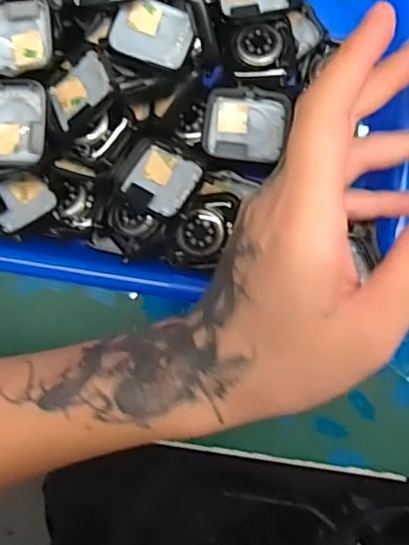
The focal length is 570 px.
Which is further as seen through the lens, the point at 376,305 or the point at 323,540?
the point at 323,540

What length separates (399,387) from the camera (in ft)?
1.082

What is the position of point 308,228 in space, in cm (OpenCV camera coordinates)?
(3.5, -1.6, 20.1)

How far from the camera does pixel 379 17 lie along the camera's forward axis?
0.194m

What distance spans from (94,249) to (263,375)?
13.4 centimetres

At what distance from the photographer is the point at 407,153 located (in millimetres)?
249

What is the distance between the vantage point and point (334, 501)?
0.398m

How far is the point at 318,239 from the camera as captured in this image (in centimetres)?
20.2

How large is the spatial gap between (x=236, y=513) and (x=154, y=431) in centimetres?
19.7

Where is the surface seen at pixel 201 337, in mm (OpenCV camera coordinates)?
(-2, 24, 237)

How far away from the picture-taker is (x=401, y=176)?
300 mm

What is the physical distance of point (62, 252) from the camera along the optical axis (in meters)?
0.319

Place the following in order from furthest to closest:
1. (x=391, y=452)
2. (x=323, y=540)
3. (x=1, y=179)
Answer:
(x=323, y=540) > (x=391, y=452) > (x=1, y=179)

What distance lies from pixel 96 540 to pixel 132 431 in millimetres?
266

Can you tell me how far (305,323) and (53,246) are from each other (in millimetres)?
163

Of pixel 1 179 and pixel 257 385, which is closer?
pixel 257 385

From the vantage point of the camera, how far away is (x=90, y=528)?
18.95 inches

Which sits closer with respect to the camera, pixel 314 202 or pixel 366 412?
pixel 314 202

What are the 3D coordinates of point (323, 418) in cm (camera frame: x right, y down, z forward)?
(6.0, 7.3, 33.0)

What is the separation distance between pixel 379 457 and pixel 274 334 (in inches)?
5.87

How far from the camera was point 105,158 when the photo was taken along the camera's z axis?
0.275 meters

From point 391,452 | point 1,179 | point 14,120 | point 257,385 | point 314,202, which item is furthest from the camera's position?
point 391,452

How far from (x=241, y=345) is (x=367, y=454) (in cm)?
14.4
